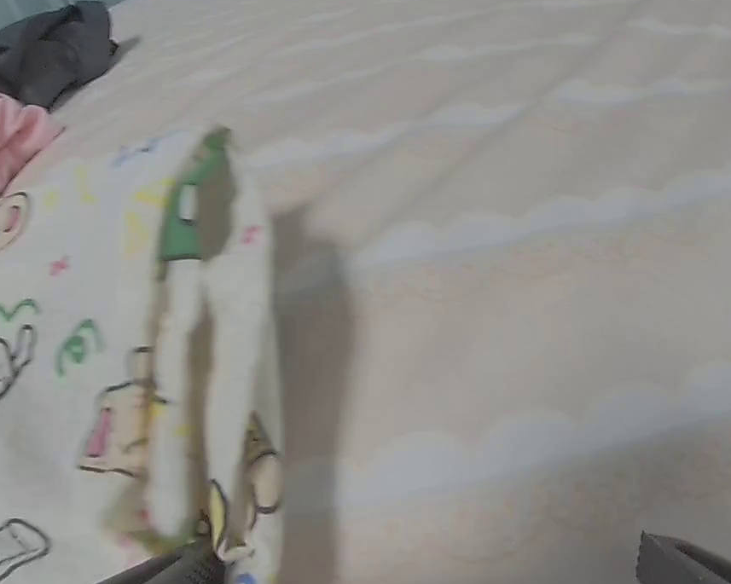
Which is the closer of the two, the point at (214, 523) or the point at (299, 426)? the point at (214, 523)
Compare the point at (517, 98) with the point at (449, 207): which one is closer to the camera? the point at (449, 207)
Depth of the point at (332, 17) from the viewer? 346mm
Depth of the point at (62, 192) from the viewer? 139mm
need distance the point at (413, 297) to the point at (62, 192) 127mm
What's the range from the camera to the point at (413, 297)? 138mm
